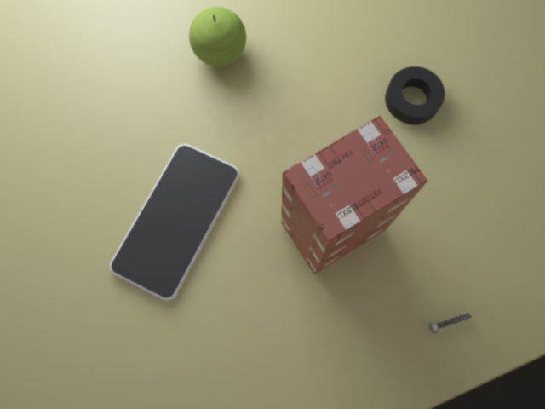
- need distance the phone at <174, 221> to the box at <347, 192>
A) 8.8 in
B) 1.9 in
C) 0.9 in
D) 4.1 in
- A
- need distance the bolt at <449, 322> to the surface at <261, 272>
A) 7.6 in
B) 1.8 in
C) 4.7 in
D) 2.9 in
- A
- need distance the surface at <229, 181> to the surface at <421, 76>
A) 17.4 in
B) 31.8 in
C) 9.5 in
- C
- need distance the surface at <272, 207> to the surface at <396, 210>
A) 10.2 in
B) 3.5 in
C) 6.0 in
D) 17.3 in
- C
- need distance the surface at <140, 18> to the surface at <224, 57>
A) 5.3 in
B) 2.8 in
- A
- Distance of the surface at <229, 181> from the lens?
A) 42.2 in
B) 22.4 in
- B
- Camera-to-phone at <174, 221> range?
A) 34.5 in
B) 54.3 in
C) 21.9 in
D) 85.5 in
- C
